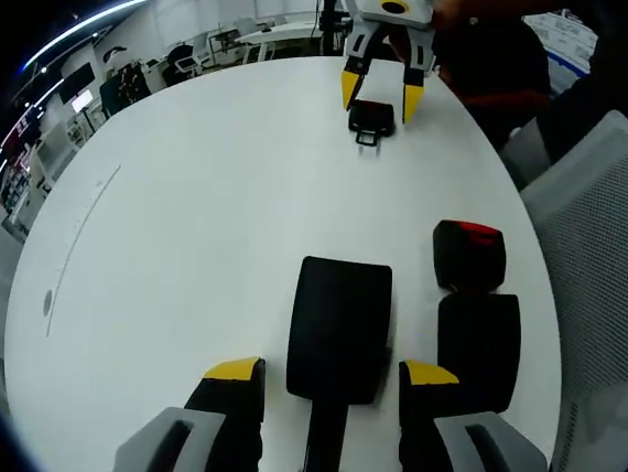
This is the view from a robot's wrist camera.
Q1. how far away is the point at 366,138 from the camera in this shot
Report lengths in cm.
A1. About 22.3 centimetres

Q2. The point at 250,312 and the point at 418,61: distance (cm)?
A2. About 29.0 centimetres

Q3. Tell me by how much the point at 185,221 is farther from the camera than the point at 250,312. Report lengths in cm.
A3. About 4.7 centimetres

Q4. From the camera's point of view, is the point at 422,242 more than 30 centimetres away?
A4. No

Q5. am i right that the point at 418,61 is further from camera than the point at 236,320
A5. Yes

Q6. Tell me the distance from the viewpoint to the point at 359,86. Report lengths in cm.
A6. About 23.0 centimetres

